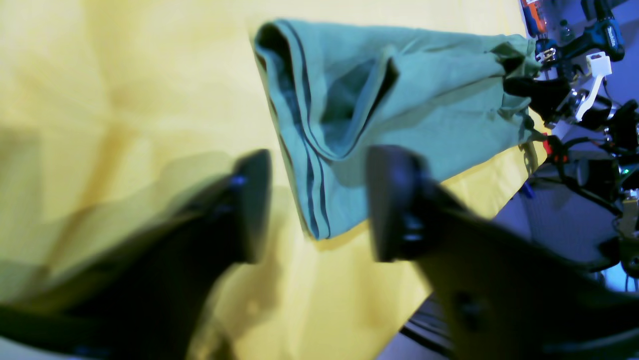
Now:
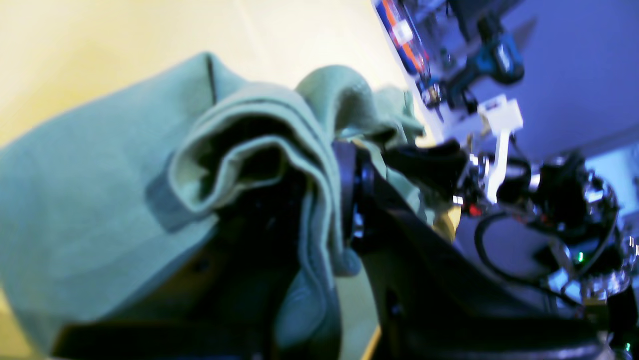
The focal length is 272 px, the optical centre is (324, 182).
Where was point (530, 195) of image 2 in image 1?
[606, 123]
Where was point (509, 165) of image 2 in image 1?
[597, 100]
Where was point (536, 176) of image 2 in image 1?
[613, 112]
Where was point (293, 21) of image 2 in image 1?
out of view
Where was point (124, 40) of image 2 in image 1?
out of view
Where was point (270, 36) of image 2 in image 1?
out of view
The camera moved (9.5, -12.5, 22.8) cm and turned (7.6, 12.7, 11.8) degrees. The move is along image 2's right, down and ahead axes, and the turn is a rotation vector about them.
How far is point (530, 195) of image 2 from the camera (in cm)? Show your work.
In image 1: (606, 123)
Lens distortion: small
With the camera's turn undone = (606, 123) rotated by (-7.6, -12.7, -11.8) degrees = (487, 126)
Shift in y = 126 - 195 = -69 px
Pixels from centre = 126 - 182 = -56 px
Depth = (focal length · move down - pixels from centre · move ahead) / shift = (272 · (-12.5) - (-56) · 22.8) / (-69) = (-3400 - (-1276.8)) / (-69) = -2123.2 / (-69) = 30.8 cm
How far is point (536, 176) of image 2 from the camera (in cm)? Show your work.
In image 1: (613, 112)
Lens distortion: too large to triangulate
Estimated depth ≈ 29.5 cm
